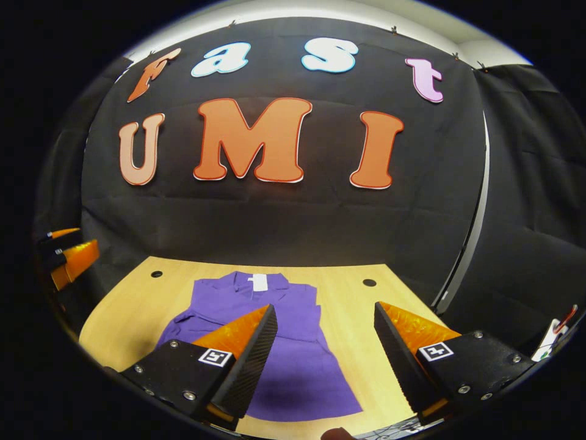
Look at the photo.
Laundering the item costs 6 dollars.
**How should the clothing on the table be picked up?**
Pinch the fabric gently by its edges and lift slowly so it doesn't snag or crumple.

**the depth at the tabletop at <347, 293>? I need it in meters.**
0.600 metres

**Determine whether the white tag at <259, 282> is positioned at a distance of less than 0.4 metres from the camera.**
no

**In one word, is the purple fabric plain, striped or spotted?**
Plain

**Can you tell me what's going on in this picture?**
Two orange-and-black gripper fingers reach over a purple garment laid on a light wooden table, in front of a black curtain with letters spelling "Fast UMI".

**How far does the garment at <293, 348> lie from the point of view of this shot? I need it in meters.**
0.346 metres

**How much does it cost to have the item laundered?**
It costs 6 dollars.

